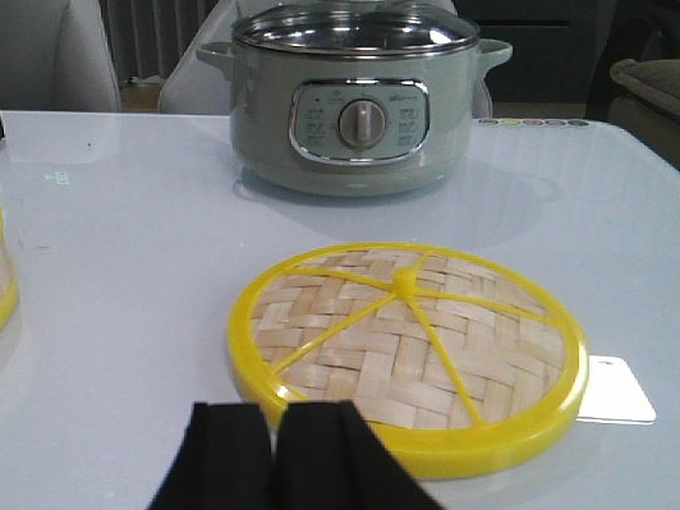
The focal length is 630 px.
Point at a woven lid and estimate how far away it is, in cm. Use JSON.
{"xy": [454, 354], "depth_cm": 35.1}
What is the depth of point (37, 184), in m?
0.652
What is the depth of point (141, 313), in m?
0.446
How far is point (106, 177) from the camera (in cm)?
66.8
